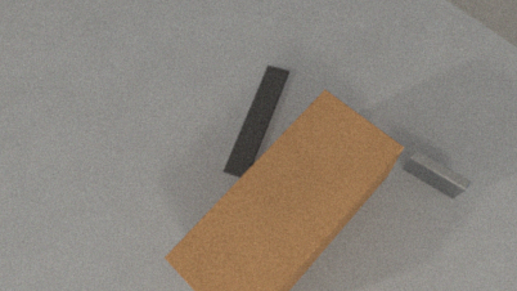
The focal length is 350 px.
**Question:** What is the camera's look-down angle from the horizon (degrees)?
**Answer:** 66

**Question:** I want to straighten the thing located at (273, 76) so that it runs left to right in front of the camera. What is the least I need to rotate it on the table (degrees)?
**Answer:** 69

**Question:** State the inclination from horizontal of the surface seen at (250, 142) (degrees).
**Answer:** 0

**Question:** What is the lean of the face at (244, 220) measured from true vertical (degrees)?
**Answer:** 90

